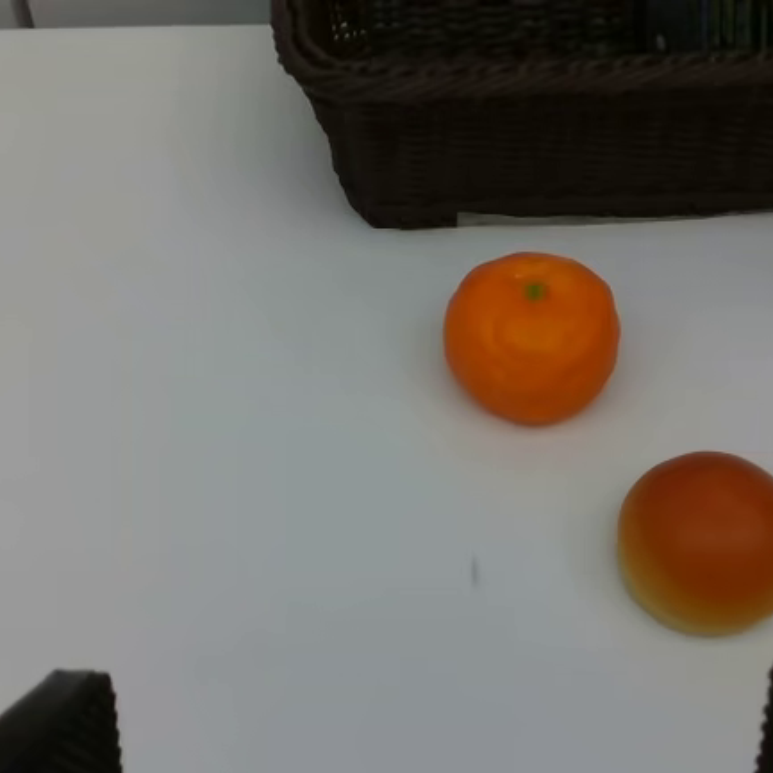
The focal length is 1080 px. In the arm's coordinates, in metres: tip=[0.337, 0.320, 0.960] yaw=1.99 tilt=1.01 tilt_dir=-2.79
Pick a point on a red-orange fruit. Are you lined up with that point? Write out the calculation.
Red-orange fruit: at (713, 541)
Where the gripper would land if lowered vertically: below the picture
Error right in the picture ≈ 0.116 m
Error up in the picture ≈ 0.127 m
Picture right, in the arm's axes = (cos(yaw), sin(yaw)) = (cos(1.99), sin(1.99)) = (-0.407, 0.913)
Picture up, in the arm's axes = (-sin(yaw), cos(yaw)) = (-0.913, -0.407)
Move = error right * picture right + error up * picture up = 0.116 * (-0.407, 0.913) + 0.127 * (-0.913, -0.407) = (-0.163, 0.054) m
Goal = tip + move = (0.337, 0.320) + (-0.163, 0.054) = (0.174, 0.374) m
Length of the move = sqrt((-0.163)^2 + 0.054^2) = 0.172 m
Lined up (within 0.02 m)? 0.172 >= 0.02, so no
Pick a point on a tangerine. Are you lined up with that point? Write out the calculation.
Tangerine: at (529, 338)
Where the gripper would land if lowered vertically: below the picture
Error right in the picture ≈ 0.063 m
Error up in the picture ≈ 0.218 m
Picture right, in the arm's axes = (cos(yaw), sin(yaw)) = (cos(1.99), sin(1.99)) = (-0.407, 0.913)
Picture up, in the arm's axes = (-sin(yaw), cos(yaw)) = (-0.913, -0.407)
Move = error right * picture right + error up * picture up = 0.063 * (-0.407, 0.913) + 0.218 * (-0.913, -0.407) = (-0.225, -0.031) m
Goal = tip + move = (0.337, 0.320) + (-0.225, -0.031) = (0.112, 0.289) m
Length of the move = sqrt((-0.225)^2 + (-0.031)^2) = 0.227 m
Lined up (within 0.02 m)? 0.227 >= 0.02, so no
